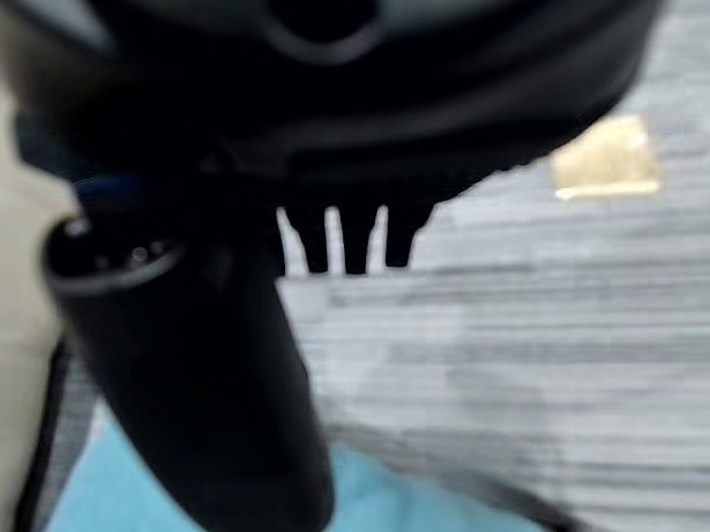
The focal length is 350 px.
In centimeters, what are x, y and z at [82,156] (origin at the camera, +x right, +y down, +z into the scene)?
(-4.5, -1.8, 5.8)

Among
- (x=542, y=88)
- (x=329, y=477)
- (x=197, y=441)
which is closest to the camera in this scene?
(x=542, y=88)

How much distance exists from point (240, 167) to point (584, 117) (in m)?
0.059

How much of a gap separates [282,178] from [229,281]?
24 millimetres

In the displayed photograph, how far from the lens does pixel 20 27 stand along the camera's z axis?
1.73 inches

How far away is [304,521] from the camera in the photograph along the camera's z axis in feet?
0.351

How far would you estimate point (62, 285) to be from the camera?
0.062 metres

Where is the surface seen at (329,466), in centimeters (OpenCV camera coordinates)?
(-0.8, 6.6, 11.2)

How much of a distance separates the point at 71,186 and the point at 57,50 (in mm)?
26

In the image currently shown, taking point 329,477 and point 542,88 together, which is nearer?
point 542,88

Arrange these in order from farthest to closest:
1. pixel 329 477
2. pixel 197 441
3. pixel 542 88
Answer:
1. pixel 329 477
2. pixel 197 441
3. pixel 542 88

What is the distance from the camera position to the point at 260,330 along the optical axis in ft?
0.256

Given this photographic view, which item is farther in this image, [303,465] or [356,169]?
[303,465]

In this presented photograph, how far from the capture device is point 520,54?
49mm

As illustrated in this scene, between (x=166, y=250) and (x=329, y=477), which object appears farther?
(x=329, y=477)

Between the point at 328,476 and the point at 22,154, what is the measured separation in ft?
0.372

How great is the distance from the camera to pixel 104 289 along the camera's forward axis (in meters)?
0.063

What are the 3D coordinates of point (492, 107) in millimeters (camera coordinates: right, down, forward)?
(21, -24, 55)

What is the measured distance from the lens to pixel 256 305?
0.251ft

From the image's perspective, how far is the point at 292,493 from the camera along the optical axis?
0.099 metres

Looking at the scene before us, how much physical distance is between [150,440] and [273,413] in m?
0.027

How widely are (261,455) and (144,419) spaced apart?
0.097 ft

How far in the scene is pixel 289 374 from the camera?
8.8cm
